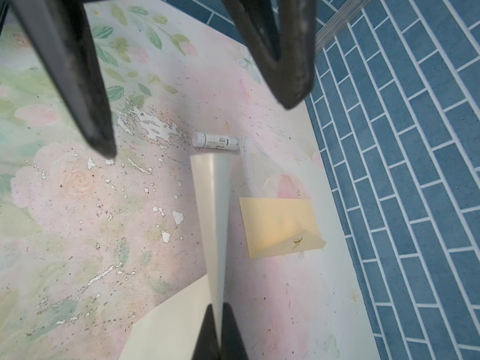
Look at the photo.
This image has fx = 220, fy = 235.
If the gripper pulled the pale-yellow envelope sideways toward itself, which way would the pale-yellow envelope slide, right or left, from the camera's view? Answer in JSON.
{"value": "left"}
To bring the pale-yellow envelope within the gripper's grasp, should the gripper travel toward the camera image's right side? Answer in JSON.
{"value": "yes"}
